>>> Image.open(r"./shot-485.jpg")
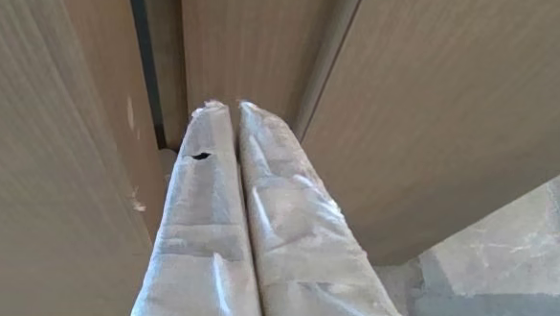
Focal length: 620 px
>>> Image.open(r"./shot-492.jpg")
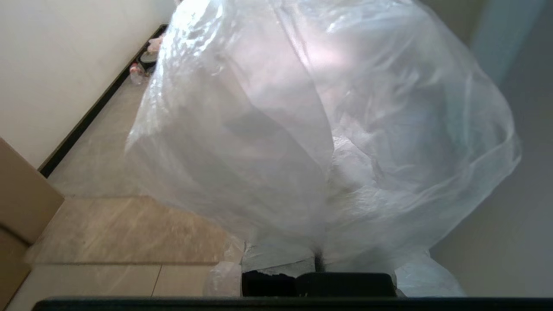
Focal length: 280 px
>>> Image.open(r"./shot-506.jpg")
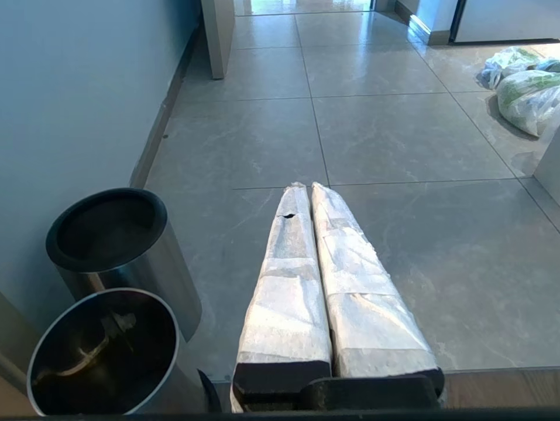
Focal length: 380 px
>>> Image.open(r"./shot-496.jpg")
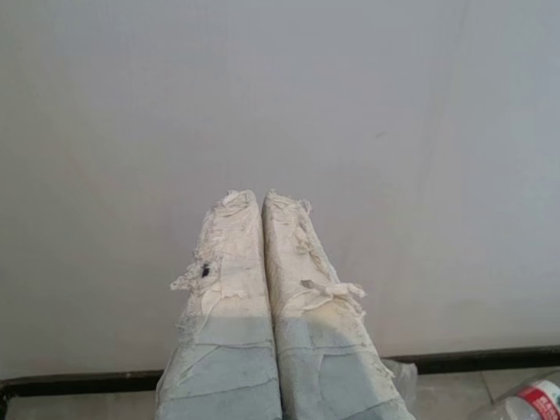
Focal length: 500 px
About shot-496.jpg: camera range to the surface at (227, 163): 54.9 cm
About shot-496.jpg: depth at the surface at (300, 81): 49.6 cm
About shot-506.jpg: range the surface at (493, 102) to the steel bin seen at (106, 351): 163.3 cm
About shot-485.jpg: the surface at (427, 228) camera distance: 56.2 cm
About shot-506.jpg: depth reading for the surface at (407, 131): 141.3 cm
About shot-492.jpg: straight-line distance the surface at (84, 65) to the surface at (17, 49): 30.8 cm
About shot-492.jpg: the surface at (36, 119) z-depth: 106.7 cm
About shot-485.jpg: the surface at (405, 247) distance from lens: 64.8 cm
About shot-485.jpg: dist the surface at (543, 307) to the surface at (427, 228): 25.2 cm
